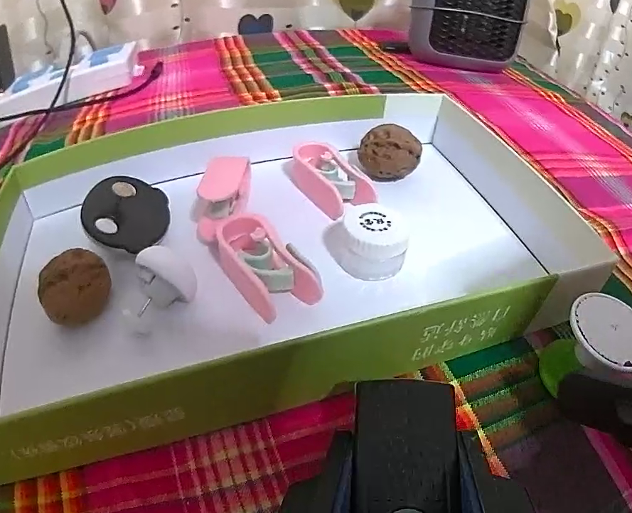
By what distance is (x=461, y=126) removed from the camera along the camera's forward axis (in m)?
0.227

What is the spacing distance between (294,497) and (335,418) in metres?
0.044

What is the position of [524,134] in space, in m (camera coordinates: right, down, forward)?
(0.149, -0.096, 0.292)

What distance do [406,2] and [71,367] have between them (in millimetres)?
558

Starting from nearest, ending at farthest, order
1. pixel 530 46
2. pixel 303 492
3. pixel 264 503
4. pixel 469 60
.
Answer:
pixel 303 492 → pixel 264 503 → pixel 469 60 → pixel 530 46

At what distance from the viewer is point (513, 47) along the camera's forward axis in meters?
0.380

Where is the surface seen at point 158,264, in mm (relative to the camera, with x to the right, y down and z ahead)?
(-55, 1, 145)

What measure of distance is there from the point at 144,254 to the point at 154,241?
0.114 ft

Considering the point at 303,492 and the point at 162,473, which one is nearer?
the point at 303,492

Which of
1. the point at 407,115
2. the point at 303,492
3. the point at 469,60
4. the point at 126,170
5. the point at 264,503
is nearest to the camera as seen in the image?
the point at 303,492

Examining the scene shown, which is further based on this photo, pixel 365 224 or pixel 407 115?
pixel 407 115

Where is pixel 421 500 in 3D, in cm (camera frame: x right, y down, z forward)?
(2.4, 5.8, 9.1)

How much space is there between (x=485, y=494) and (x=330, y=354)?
0.181 feet

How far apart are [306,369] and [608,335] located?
0.096 m

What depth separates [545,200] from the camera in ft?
0.571

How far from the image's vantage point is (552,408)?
130 millimetres

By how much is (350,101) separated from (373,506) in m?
0.195

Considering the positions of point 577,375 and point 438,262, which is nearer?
point 577,375

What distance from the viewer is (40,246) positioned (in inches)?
7.45

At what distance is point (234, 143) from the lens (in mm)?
222

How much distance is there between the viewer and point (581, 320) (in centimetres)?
12.0

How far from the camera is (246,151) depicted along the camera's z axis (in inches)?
8.94

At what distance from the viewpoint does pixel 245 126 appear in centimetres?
21.8
